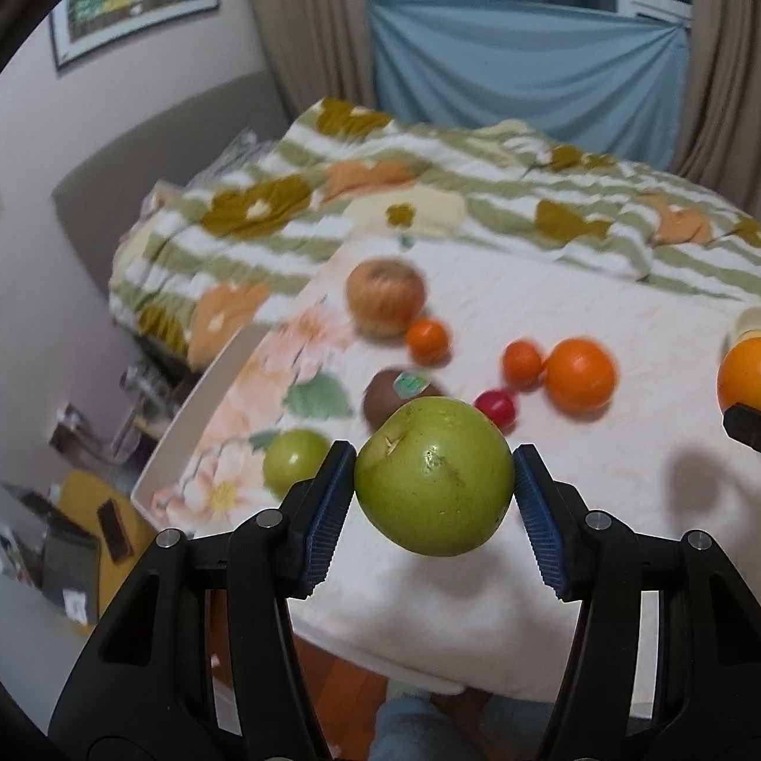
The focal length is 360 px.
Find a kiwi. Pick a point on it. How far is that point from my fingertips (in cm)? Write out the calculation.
Where the fingertips would meet: at (434, 452), depth ≈ 13.1 cm
Kiwi: at (394, 387), depth ≈ 24.3 cm
Ahead = object depth - fingertip depth = 24.3 - 13.1 = 11.2 cm
Right of the fingertips ≈ -2.7 cm
Down from the fingertips ≈ -1.6 cm
Distance = √(ahead² + right² + down²) = √(11.2² + (-2.7)² + (-1.6)²) = 11.6 cm
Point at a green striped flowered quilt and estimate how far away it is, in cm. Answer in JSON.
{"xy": [501, 170], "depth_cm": 85.0}
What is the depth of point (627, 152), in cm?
118.5
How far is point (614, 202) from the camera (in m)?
0.78
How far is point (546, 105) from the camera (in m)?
1.16
